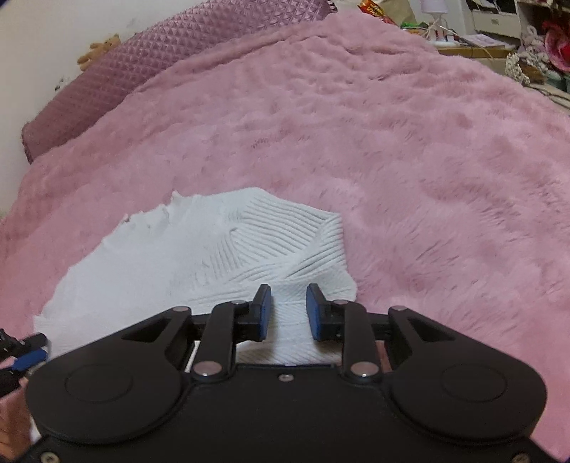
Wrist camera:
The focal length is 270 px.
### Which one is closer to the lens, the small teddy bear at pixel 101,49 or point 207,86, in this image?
It's point 207,86.

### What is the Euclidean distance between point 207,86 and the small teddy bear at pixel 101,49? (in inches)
Estimated: 41.1 in.

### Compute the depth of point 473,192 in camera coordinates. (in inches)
Looks like 6.8 in.

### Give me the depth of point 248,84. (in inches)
It's 28.7 in away.

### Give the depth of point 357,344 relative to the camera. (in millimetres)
Depth: 69 mm.

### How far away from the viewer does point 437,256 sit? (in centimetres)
Looks like 14.6 cm.

